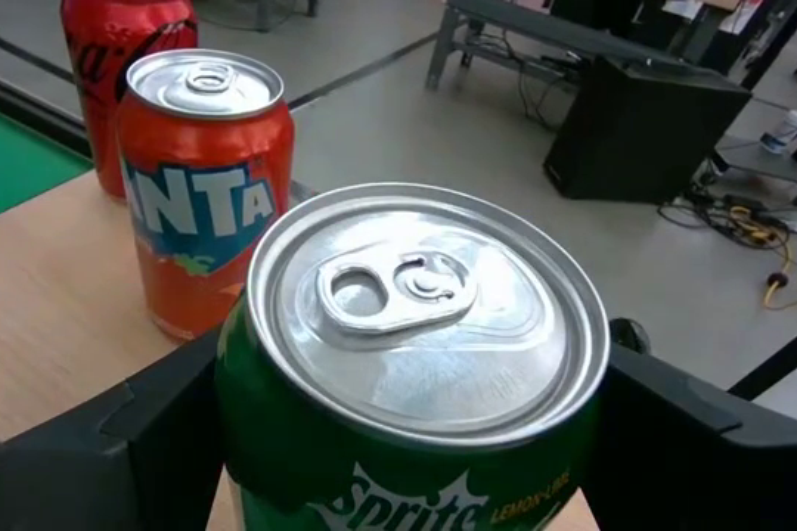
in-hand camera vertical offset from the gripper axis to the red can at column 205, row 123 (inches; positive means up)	1.7
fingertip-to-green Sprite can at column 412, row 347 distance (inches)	1.6
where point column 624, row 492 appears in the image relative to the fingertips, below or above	below
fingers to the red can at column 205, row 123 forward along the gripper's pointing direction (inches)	2.6
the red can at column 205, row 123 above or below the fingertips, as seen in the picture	above
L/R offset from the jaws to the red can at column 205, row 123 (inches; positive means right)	-2.3
